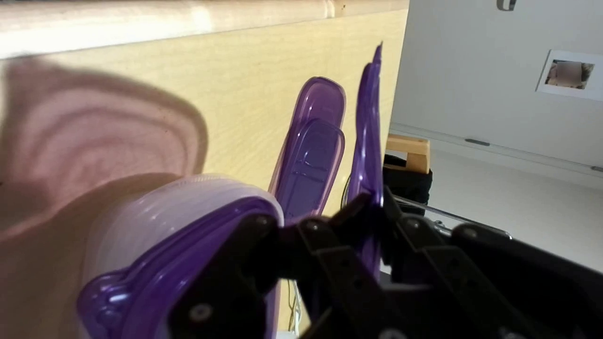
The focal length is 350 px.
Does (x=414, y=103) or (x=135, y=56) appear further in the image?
(x=414, y=103)

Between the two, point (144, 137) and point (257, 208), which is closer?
point (257, 208)

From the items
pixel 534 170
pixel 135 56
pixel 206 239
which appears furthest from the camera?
pixel 534 170

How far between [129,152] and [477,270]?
0.832 feet

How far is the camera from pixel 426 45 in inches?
82.73

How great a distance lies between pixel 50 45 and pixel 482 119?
7.661ft

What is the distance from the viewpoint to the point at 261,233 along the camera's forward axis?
114mm

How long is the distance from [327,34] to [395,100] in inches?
76.72

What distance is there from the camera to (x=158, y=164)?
294 millimetres

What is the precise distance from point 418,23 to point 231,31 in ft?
6.67

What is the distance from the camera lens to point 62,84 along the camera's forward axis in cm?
21.4

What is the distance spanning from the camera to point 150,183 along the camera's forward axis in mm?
291

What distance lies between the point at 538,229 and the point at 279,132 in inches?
67.63

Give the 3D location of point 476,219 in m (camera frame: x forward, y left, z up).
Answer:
(1.707, -0.849, -0.245)

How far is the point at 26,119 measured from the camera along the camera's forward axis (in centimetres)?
20.3

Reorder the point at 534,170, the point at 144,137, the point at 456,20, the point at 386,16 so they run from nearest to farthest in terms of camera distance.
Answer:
the point at 144,137
the point at 386,16
the point at 456,20
the point at 534,170

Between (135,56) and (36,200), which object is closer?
(36,200)

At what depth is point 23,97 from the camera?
0.653ft

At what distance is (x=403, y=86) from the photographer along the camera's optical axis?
226.2 cm

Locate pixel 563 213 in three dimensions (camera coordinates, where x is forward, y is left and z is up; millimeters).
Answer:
(1798, -1345, -226)

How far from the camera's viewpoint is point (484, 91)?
2.09 m

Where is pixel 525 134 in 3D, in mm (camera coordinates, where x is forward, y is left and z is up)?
(2091, -1338, 212)

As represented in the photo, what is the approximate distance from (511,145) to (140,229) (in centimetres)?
237.4
